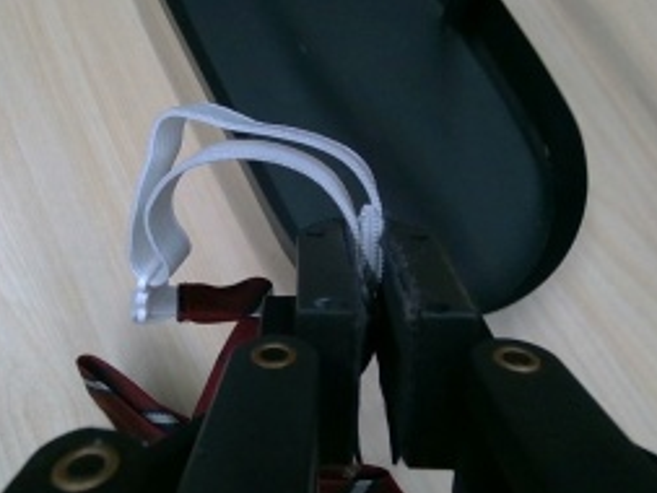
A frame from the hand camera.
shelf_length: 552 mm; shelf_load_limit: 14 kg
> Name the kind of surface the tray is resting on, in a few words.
A light wood-grain surface
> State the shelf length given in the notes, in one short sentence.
The shelf length is given as 552 mm.
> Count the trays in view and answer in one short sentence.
There is one tray in view.
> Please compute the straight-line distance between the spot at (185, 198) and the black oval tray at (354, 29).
13.1cm
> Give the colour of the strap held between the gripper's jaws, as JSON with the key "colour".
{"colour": "white"}
